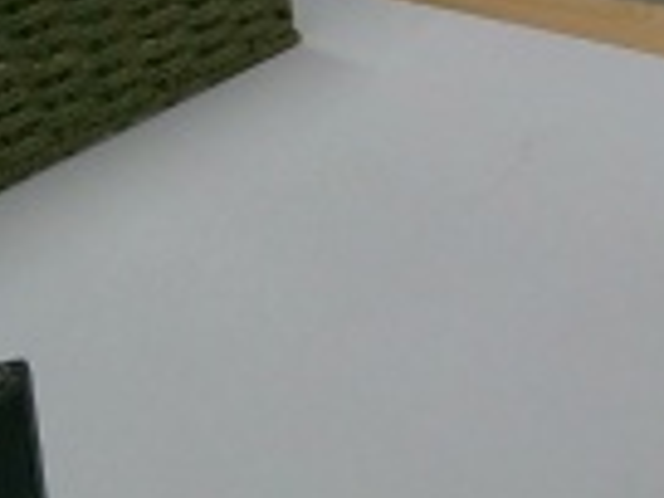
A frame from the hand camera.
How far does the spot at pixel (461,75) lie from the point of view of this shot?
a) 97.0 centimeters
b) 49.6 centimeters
b
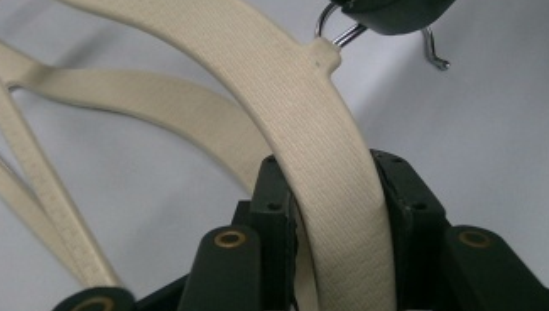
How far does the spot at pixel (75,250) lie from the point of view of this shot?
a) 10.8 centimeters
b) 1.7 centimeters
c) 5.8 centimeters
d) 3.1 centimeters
a
